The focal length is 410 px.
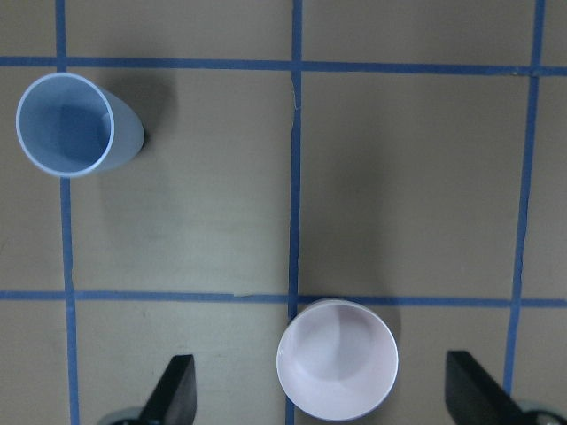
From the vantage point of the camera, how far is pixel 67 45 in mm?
410

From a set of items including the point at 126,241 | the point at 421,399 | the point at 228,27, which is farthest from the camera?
the point at 421,399

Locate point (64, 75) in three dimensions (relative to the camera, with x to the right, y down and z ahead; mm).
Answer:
(-178, -106, 324)

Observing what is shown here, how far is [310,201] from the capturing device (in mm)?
435

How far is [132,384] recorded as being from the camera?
1.524ft

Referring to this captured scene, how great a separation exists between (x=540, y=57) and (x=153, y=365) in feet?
1.706

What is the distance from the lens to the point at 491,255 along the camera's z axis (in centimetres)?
44.5

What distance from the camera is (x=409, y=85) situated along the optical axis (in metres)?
0.417

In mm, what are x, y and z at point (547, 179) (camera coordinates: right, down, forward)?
(269, -33, 433)

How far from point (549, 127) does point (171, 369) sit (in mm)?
445

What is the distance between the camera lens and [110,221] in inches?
17.21

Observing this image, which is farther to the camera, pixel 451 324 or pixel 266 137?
pixel 451 324

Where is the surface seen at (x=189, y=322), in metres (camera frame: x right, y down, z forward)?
(-0.111, 0.122, 0.453)

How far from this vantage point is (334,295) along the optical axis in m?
0.451

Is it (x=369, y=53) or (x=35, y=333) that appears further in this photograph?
(x=35, y=333)

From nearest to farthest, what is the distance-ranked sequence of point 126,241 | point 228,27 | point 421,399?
1. point 228,27
2. point 126,241
3. point 421,399

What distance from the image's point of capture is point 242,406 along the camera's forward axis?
0.468 metres

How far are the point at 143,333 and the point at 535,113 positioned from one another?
47.5cm

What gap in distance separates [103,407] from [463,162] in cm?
48.0

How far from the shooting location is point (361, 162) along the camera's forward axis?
42.9 cm

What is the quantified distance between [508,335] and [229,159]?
0.362 metres

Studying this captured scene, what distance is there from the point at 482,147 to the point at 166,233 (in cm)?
34.2

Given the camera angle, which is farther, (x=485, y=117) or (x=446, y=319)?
(x=446, y=319)
